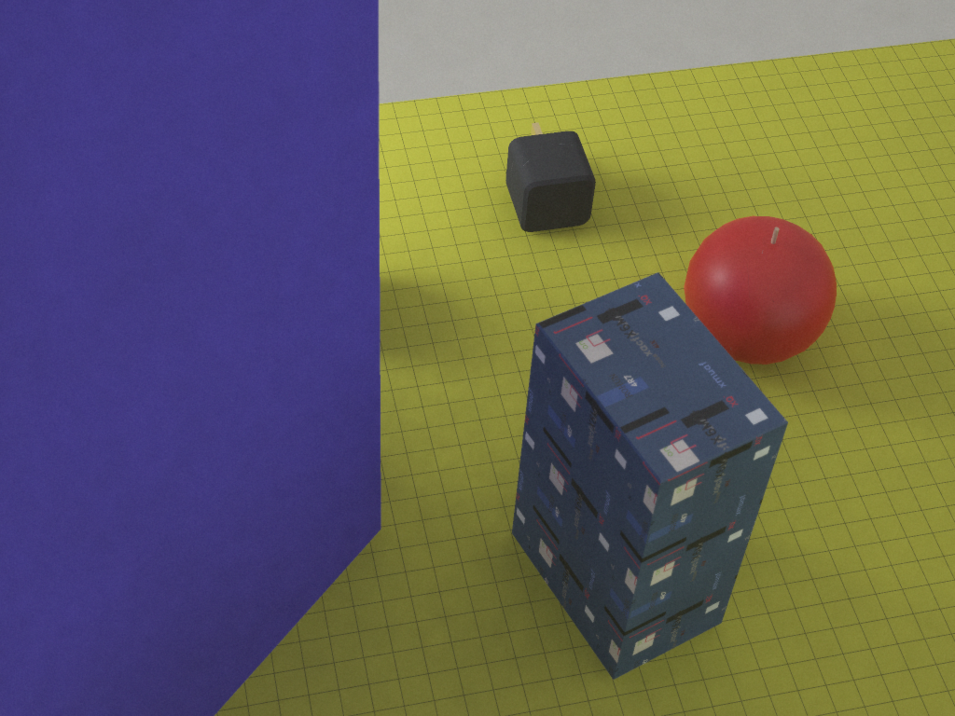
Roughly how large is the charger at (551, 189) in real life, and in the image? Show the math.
True span ≈ 5.5 cm
Opposite edges: (544, 135), (556, 228)
Apparent span = √((556 − 544)² + (228 − 135)²) = 94 px
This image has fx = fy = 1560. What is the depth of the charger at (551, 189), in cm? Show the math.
Depth = focal length × true span / apparent span = 1560 × 5.5 / 94 = 91.3 cm
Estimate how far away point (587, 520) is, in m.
0.687
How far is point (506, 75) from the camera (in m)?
2.347
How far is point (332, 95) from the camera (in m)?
0.532
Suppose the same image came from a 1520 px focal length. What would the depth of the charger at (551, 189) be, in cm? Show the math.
Depth = focal length × true span / apparent span = 1520 × 5.5 / 94 = 88.9 cm
